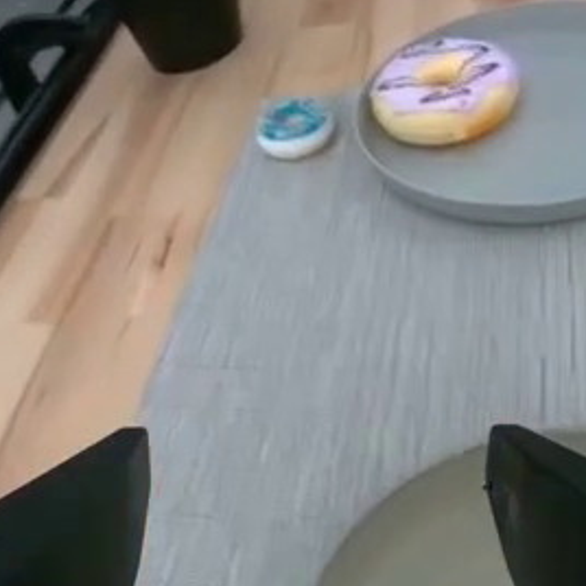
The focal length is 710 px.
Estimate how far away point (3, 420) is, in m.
0.372
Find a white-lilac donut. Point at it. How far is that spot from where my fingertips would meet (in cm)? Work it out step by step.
Where the fingertips would meet: at (324, 465), depth ~ 11.0 cm
White-lilac donut: at (444, 88), depth ~ 40.0 cm
Ahead = object depth - fingertip depth = 40.0 - 11.0 = 29.0 cm
Right of the fingertips ~ 9.5 cm
Down from the fingertips ~ -16.2 cm
Total distance = sqrt(ahead**2 + right**2 + down**2) = sqrt(29.0**2 + 9.5**2 + (-16.2)**2) = 34.5 cm
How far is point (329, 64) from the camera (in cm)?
51.5
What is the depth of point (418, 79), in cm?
41.3
